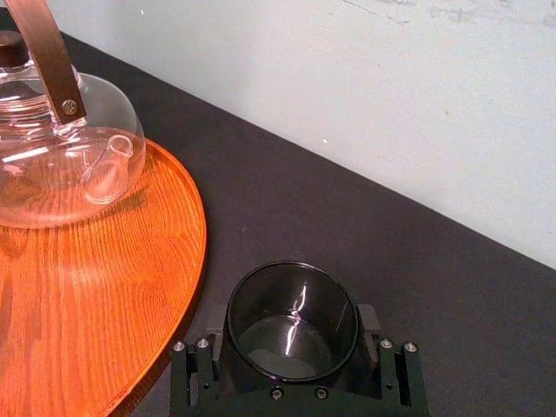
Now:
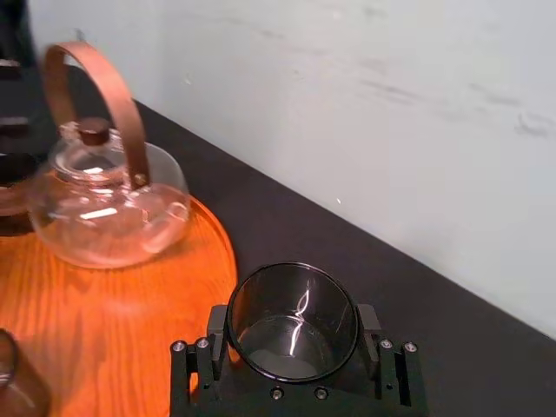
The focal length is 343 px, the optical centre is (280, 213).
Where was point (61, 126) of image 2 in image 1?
out of view
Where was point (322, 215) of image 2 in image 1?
[306, 158]
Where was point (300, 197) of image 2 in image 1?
[279, 141]
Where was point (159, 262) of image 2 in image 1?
[111, 217]
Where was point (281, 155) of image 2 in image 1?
[255, 93]
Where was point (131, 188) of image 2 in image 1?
[60, 121]
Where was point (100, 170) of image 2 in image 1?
[16, 98]
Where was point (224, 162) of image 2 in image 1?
[191, 107]
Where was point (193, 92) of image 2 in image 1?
[149, 24]
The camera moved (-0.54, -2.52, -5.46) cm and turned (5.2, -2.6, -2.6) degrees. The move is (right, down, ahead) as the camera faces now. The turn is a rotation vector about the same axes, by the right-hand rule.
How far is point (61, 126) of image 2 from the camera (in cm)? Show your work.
In image 1: out of view, so can't triangulate
Estimated depth ≈ 32.7 cm
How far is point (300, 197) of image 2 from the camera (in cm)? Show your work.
In image 1: (279, 141)
Lens distortion: small
With the camera's turn undone = (279, 141) rotated by (-5.2, 2.6, 2.6) degrees = (297, 173)
Parallax in y = 173 - 197 = -24 px
Pixels from centre = 173 - 213 = -40 px
Depth = (focal length · move down - pixels from centre · move ahead) / parallax = (343 · (-2.52) - (-40) · (-5.46)) / (-24) = (-864.36 - 218.4) / (-24) = -1082.76 / (-24) = 45.1 cm
